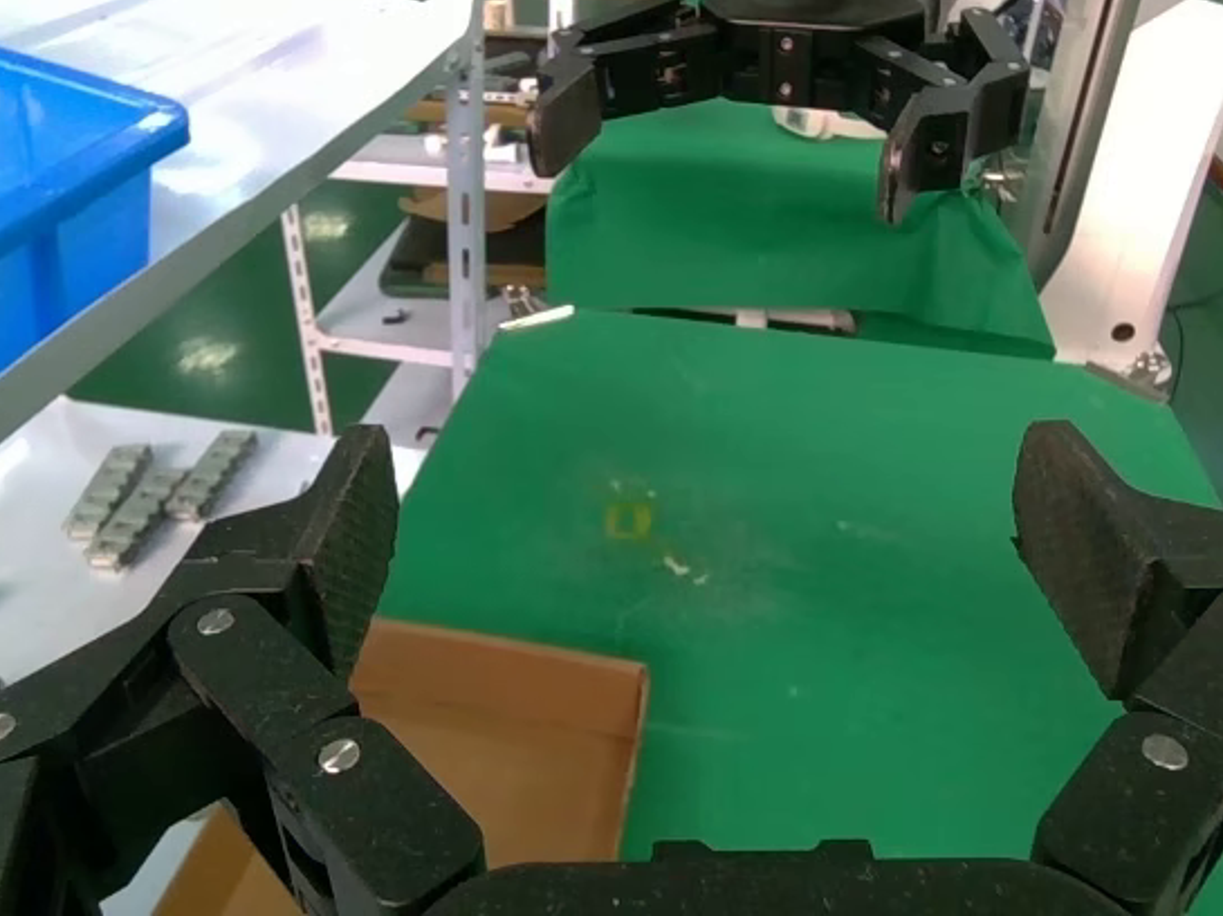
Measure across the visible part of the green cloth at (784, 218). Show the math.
True size ≈ 62.8 cm
Edge pixels: (555, 192), (1012, 244)
Size in the image = √((1012 − 555)² + (244 − 192)²) = 460 px
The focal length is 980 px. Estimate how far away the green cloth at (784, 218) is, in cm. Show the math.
Depth = focal length × true size / size in the image = 980 × 62.8 / 460 = 133.8 cm
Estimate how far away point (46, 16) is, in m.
0.591
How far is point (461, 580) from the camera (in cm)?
62.7
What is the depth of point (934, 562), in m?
0.660
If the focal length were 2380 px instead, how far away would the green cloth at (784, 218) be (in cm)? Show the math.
Depth = focal length × true size / size in the image = 2380 × 62.8 / 460 = 324.9 cm
